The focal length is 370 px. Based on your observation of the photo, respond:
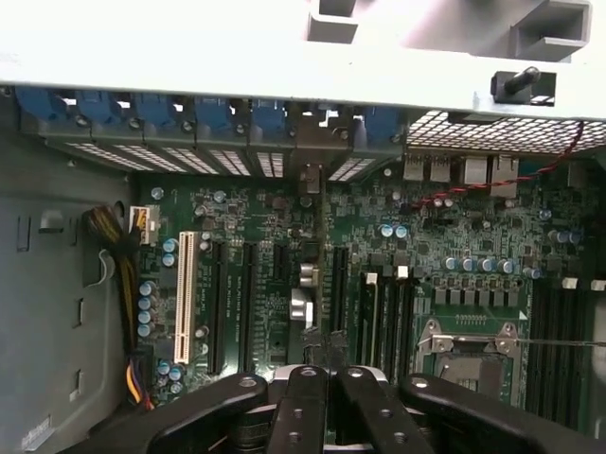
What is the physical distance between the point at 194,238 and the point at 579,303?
27.2 cm

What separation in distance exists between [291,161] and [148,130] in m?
0.060

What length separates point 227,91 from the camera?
104 mm

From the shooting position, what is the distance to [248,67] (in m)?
0.103

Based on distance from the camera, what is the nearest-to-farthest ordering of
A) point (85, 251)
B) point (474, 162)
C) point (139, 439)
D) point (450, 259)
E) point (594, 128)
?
point (139, 439)
point (594, 128)
point (85, 251)
point (474, 162)
point (450, 259)

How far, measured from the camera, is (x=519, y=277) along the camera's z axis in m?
0.262

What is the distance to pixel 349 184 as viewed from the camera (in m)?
0.256

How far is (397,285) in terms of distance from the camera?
250mm

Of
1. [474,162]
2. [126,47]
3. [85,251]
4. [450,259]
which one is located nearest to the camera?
[126,47]

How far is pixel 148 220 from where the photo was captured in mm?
228

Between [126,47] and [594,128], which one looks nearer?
[126,47]

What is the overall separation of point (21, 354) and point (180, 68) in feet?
0.440

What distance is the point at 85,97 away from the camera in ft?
0.420

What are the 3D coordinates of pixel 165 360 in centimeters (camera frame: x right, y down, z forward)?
(-9.2, 8.7, 24.8)

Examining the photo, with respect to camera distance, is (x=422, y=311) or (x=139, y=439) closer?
(x=139, y=439)

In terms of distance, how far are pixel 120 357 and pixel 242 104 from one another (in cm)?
19.2

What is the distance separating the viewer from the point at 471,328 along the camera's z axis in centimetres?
26.0

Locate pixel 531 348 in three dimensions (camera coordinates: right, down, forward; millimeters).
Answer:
(162, 83, 260)

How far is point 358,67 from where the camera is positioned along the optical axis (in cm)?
10.5

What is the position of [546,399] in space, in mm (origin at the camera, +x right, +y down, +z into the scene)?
(175, 120, 263)

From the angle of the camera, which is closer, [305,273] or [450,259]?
[305,273]

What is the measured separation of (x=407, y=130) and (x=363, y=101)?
4.9 cm

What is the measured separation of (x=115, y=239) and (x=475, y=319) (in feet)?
0.771
